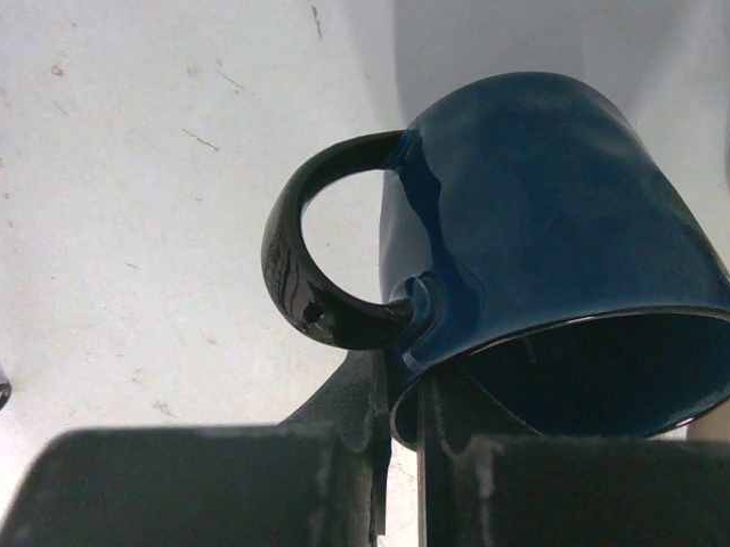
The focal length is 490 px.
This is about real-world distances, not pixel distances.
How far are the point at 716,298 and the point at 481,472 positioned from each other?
88 millimetres

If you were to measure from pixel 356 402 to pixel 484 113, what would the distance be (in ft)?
0.259

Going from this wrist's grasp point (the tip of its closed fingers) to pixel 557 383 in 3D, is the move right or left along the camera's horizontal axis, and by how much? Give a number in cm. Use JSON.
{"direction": "right", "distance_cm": 4.7}

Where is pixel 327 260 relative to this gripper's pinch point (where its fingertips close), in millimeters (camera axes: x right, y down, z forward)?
(-29, -23, 75)

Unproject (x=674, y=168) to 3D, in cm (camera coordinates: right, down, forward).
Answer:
(11.6, -4.0, 17.4)

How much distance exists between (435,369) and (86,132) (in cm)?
18.6

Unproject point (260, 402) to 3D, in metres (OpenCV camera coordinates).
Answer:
(-0.058, 0.073, 0.285)

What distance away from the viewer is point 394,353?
107 mm

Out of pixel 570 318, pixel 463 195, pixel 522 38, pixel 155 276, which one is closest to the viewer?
pixel 570 318

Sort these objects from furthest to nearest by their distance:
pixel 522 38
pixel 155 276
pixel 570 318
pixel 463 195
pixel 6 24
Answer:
pixel 155 276 > pixel 6 24 > pixel 522 38 > pixel 463 195 > pixel 570 318

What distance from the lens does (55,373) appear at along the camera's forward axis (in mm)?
300

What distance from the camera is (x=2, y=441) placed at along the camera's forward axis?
13.73 inches

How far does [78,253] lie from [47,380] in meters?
0.105

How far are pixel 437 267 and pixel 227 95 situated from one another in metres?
0.127

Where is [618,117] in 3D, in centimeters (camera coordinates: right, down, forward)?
(7.0, -4.3, 12.9)

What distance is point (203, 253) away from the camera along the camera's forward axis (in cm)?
23.4

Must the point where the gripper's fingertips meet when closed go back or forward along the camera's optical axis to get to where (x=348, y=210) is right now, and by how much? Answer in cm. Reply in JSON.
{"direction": "forward", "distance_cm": 5.9}

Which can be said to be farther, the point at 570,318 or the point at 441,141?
the point at 441,141

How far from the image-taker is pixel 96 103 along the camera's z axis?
7.98 inches

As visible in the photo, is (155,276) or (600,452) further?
(155,276)

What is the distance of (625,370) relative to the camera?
0.141 m

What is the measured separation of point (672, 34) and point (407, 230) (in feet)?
0.389

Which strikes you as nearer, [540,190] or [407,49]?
[540,190]

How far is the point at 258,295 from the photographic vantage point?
0.242 meters

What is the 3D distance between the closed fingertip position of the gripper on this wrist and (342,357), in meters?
0.112

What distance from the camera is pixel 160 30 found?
0.600ft

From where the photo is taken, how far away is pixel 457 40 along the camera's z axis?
16.6 centimetres
